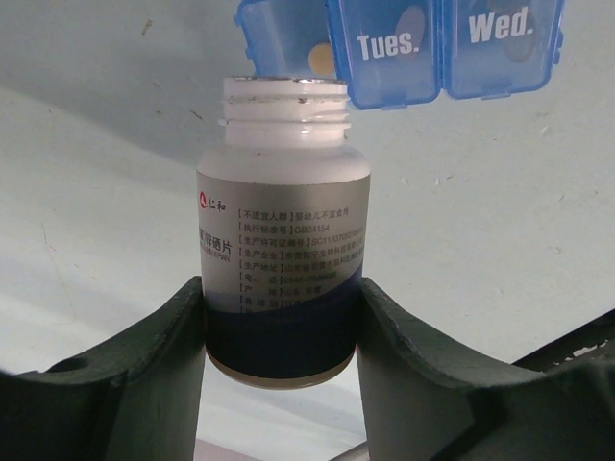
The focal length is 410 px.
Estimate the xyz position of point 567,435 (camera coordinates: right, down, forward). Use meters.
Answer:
(0.027, 0.021, 0.043)

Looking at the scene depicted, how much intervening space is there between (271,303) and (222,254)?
0.018 m

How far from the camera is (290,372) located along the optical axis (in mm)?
116

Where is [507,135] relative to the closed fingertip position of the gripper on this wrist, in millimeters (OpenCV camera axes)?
(81, -54, 4)

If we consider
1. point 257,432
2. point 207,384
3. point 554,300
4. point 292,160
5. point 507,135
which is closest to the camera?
point 292,160

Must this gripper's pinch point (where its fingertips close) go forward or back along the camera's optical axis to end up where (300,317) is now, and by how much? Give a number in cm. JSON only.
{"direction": "back", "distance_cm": 3.7}

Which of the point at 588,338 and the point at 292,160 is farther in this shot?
the point at 588,338

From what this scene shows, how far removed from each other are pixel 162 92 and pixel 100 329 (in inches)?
10.79

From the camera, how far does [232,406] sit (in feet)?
1.440

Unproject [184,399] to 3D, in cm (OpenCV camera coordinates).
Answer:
(-3.1, 4.2, 10.2)

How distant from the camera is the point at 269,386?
0.386ft

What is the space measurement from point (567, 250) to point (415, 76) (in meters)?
0.120

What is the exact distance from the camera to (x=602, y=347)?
229 mm

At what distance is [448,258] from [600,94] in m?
0.094

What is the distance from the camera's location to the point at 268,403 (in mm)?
409

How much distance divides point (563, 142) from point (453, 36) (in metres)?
0.068

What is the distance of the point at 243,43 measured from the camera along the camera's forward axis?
0.147 metres

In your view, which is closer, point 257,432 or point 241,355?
point 241,355

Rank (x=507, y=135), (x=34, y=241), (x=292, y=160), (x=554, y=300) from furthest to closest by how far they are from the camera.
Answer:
(x=34, y=241) → (x=554, y=300) → (x=507, y=135) → (x=292, y=160)

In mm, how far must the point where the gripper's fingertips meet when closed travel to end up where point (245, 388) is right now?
281

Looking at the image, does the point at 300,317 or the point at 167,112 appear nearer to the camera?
the point at 300,317

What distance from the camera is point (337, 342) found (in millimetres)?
121

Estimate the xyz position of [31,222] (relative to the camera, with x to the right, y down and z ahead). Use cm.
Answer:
(-17.9, -0.5, 25.9)

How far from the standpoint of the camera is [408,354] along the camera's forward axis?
0.274 ft

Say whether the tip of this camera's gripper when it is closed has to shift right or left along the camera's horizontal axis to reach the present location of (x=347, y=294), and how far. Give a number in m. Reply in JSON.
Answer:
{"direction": "right", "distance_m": 0.019}

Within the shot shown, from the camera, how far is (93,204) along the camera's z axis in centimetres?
23.2
